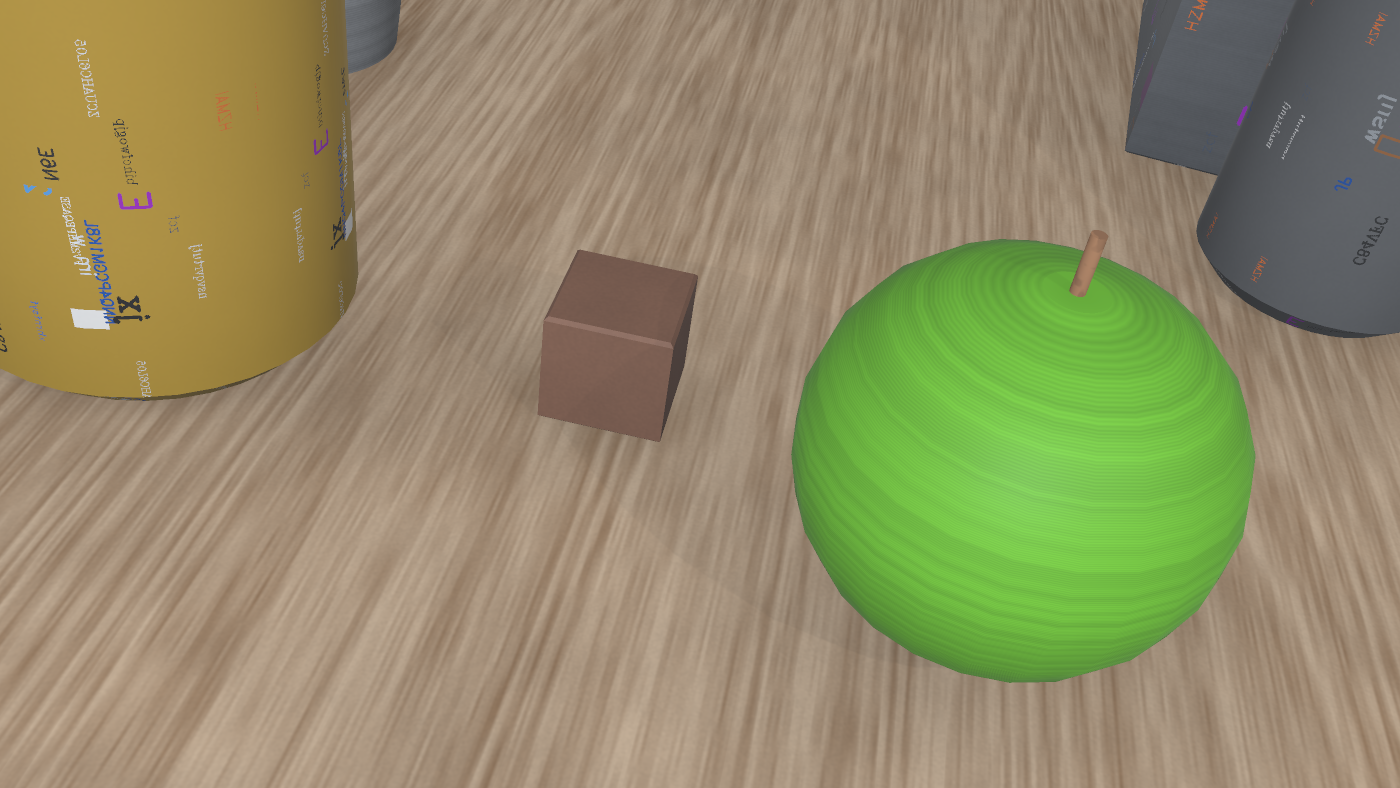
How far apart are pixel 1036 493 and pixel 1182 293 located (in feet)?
0.545

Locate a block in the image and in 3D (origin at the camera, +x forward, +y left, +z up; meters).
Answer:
(616, 344), at (0.243, 0.016, 0.009)

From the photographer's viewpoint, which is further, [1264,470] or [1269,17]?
[1269,17]

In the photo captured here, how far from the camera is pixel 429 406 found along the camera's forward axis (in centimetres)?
25.6

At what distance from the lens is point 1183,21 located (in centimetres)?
35.1

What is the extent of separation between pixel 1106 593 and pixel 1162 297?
4.8 centimetres

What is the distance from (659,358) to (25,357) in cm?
11.4

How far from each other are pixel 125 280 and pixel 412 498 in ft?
0.202

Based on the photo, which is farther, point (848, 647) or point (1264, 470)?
point (1264, 470)

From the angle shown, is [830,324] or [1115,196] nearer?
[830,324]

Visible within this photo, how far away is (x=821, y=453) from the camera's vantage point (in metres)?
0.200

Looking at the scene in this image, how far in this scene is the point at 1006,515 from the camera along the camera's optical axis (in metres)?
0.181

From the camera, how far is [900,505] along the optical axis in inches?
7.38

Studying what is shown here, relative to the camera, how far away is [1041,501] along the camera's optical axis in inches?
7.06

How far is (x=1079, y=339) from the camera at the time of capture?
0.611 feet

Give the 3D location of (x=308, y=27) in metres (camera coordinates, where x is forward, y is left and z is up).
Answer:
(0.219, 0.066, 0.062)

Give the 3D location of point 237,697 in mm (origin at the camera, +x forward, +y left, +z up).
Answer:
(200, 71, -47)

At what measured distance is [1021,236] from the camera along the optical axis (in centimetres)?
33.4
